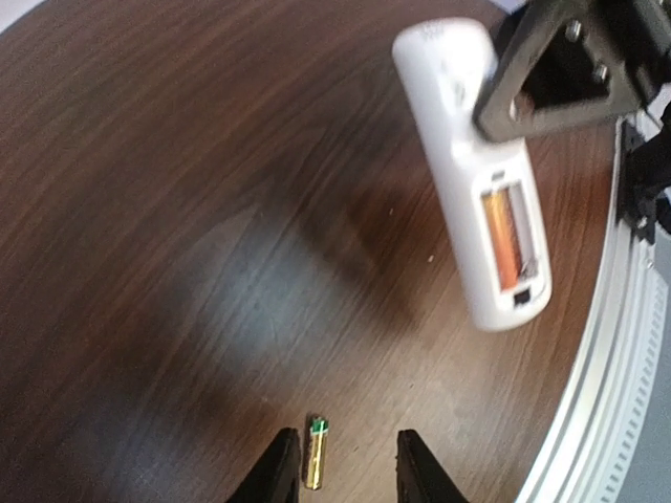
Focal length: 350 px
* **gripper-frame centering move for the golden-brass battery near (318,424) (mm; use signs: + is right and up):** (-17, -73)
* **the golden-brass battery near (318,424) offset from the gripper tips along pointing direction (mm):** 68
